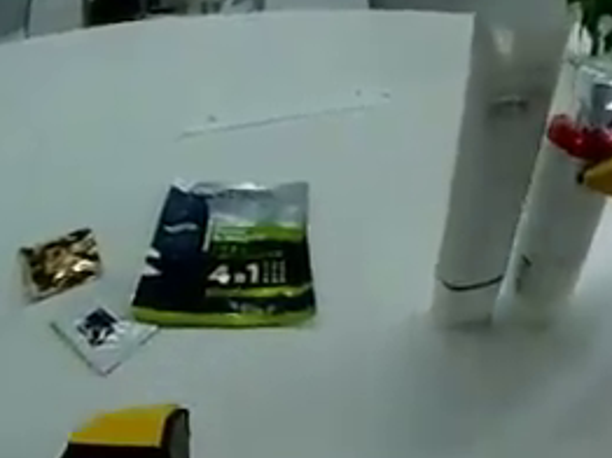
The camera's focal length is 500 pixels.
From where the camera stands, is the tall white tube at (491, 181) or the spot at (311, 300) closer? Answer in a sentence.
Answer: The tall white tube at (491, 181) is closer.
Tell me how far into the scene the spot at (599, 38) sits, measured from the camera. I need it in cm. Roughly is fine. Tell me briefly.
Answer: Approximately 80 centimetres.
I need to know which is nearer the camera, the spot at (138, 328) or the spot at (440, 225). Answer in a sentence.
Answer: The nearer one is the spot at (138, 328).
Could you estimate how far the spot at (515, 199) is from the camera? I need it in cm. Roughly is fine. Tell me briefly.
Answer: Roughly 24 centimetres.
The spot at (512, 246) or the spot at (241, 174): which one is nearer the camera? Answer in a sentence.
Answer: It's the spot at (512, 246).
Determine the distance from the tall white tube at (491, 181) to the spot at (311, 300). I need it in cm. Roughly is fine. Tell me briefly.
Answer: roughly 13 centimetres
